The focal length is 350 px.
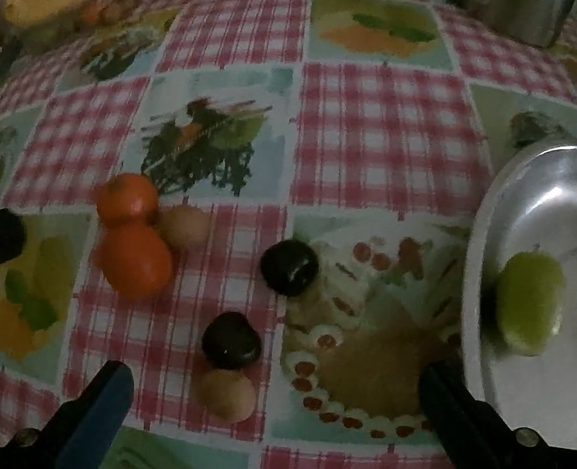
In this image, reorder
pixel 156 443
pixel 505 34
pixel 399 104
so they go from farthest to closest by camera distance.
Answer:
pixel 505 34, pixel 399 104, pixel 156 443

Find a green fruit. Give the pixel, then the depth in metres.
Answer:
(529,305), 0.126 metres

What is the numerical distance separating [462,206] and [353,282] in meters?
0.080

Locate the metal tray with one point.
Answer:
(574, 195)

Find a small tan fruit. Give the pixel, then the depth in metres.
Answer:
(227, 395), 0.136 metres

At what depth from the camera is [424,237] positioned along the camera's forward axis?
17.7 centimetres

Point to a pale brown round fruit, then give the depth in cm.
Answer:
(185, 226), 17.0 cm

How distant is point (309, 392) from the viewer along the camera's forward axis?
0.497 feet

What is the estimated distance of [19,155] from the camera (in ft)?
0.801

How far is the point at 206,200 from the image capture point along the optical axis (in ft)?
0.652

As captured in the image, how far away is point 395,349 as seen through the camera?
0.156 metres

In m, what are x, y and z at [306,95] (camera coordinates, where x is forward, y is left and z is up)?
(0.225, -0.013, 0.096)

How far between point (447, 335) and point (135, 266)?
157 millimetres

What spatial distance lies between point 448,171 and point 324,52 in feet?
0.434

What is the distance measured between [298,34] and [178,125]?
0.416 ft

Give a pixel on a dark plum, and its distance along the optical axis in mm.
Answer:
(231,340), 146 mm

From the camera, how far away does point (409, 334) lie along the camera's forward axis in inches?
6.24

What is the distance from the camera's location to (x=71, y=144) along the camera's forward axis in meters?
0.236

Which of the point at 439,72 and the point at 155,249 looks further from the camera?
the point at 439,72

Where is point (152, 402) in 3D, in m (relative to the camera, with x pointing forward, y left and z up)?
(0.154, 0.070, -0.086)

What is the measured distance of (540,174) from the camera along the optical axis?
16.4 centimetres

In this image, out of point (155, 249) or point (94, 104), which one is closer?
point (155, 249)
